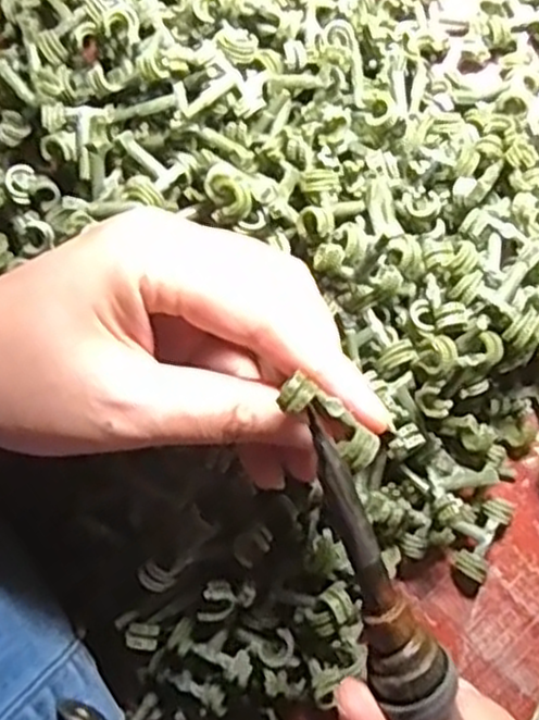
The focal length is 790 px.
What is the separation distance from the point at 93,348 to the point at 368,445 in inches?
3.17

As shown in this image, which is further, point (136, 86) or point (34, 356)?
point (136, 86)

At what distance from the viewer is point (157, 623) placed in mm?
299

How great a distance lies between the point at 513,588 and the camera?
0.32m

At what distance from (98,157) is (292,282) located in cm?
10.1

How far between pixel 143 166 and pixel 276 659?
180mm

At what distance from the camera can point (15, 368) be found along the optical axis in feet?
0.72

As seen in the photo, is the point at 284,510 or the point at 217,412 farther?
the point at 284,510

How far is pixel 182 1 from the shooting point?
12.54 inches

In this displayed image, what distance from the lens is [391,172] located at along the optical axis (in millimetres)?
300

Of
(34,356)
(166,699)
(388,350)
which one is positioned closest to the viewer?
(34,356)

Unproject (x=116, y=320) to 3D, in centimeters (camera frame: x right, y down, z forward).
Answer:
(-4.2, -1.2, 22.3)

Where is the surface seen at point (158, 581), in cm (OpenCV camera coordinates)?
(-3.7, 7.3, 28.5)

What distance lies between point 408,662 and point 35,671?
0.379 ft

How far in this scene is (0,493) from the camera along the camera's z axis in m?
0.31

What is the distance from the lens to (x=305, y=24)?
301 mm

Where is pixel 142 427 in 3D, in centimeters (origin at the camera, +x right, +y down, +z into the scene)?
(-3.4, 1.8, 22.5)

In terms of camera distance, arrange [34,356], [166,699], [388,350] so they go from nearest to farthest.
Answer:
[34,356], [388,350], [166,699]

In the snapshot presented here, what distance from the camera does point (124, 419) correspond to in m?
0.22

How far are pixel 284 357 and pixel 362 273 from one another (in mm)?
63

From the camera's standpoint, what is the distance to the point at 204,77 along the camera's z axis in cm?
28.4

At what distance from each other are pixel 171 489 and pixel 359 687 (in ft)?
0.34

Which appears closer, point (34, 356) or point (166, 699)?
point (34, 356)
